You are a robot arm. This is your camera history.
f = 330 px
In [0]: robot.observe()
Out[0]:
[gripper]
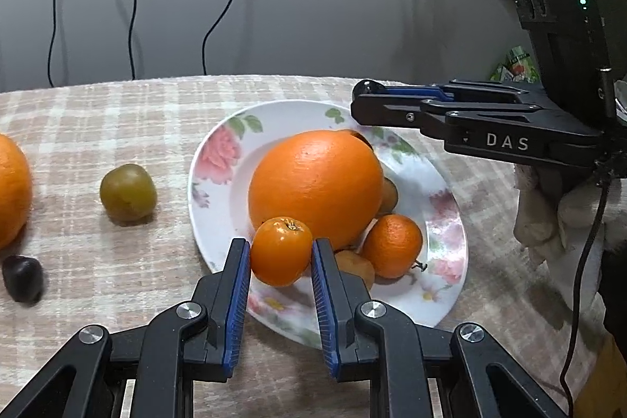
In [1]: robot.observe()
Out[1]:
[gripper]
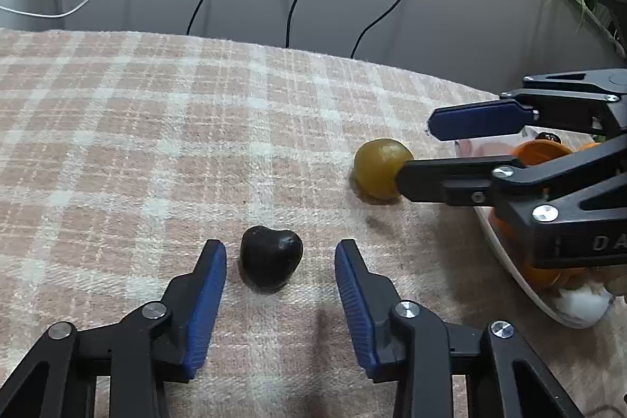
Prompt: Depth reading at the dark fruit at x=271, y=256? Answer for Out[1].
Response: 12.0 cm.

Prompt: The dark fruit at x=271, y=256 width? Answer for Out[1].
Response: 2.3 cm.

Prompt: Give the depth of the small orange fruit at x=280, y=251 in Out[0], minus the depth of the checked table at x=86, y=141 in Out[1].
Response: -3.8 cm.

